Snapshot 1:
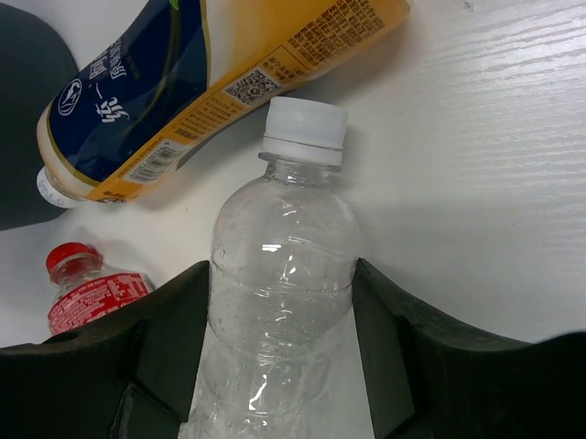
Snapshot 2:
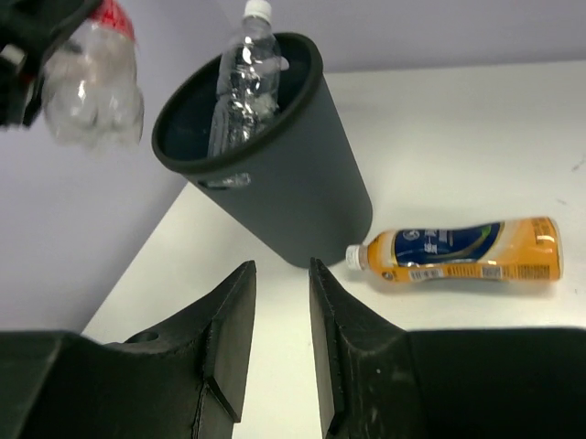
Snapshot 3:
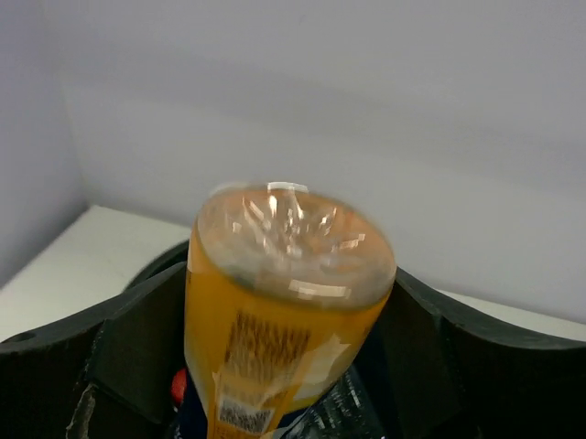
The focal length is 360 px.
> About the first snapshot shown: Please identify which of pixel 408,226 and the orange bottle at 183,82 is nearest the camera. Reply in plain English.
The orange bottle at 183,82 sits closer.
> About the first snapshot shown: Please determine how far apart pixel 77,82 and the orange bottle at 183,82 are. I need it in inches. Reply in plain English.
2.4 in or so.
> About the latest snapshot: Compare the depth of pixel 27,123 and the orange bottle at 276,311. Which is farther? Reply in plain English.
Pixel 27,123 is further away.
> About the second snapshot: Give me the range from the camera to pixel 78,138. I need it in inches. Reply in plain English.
Somewhere near 9.7 in.
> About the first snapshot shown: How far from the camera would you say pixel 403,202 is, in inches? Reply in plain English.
Roughly 6.0 in.
